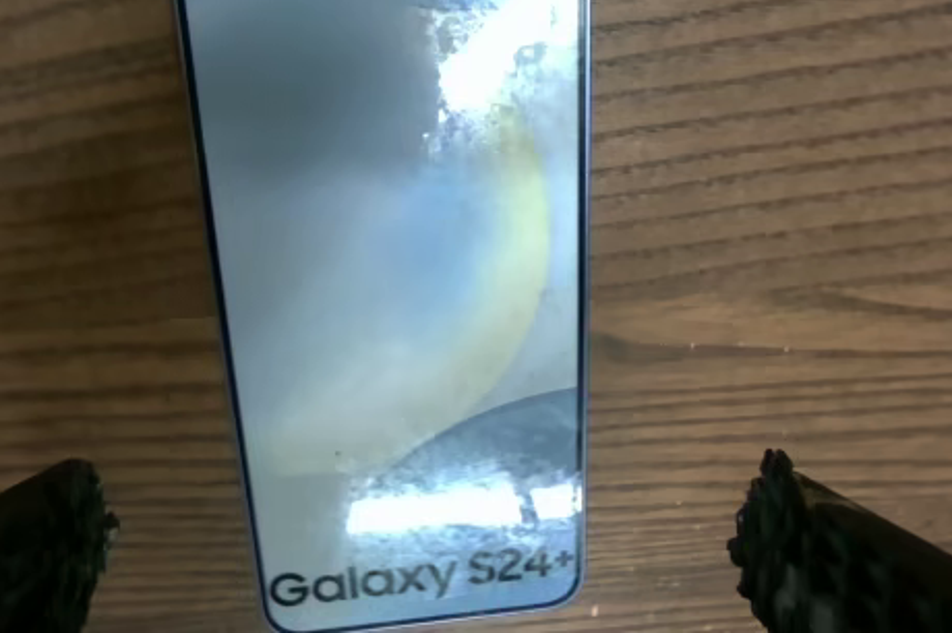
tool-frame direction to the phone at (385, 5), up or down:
up
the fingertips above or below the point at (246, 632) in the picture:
above
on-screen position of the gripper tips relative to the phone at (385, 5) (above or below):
below
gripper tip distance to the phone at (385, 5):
9 centimeters
